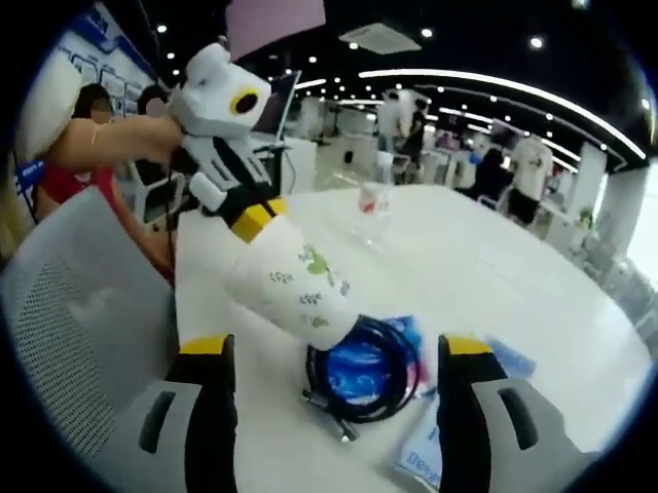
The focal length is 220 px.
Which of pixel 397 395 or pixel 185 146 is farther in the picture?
pixel 397 395

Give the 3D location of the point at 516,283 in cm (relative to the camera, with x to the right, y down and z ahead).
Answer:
(40.7, 9.3, 35.2)

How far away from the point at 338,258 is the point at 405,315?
0.151m

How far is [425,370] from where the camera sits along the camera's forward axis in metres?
0.196

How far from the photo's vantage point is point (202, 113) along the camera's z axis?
12.2 cm

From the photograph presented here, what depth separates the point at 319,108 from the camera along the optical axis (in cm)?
411.0

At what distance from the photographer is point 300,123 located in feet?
13.818

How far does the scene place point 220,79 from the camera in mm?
113

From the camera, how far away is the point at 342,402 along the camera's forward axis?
144 millimetres

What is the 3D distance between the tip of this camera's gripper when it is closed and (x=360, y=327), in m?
0.085

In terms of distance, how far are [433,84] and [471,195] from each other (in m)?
3.270

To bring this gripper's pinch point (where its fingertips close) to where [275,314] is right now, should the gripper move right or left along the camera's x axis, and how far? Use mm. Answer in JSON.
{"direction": "left", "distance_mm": 47}

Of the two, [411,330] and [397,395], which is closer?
[397,395]

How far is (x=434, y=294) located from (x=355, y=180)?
3.509 meters

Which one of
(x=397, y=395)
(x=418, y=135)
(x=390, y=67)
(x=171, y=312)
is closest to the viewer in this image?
(x=397, y=395)

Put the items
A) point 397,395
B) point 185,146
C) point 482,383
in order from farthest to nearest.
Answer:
point 397,395
point 185,146
point 482,383

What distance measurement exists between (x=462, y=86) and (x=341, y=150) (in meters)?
3.207

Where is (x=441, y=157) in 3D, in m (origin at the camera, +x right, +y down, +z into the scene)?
(1.792, -1.413, 3.111)

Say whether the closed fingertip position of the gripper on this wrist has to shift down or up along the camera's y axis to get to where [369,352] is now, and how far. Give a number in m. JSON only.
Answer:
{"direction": "down", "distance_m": 0.055}

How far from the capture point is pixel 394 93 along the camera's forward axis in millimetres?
3144

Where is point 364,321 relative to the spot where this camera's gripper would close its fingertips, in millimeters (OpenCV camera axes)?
(20, 26, 83)

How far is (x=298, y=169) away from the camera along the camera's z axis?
2.025m

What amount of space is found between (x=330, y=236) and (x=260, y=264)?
31.8 centimetres

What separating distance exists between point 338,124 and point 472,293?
4825 millimetres

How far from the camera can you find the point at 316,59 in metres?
3.388

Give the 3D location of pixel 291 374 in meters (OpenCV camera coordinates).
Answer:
(-0.042, 0.131, 0.185)

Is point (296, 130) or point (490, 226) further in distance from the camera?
point (296, 130)
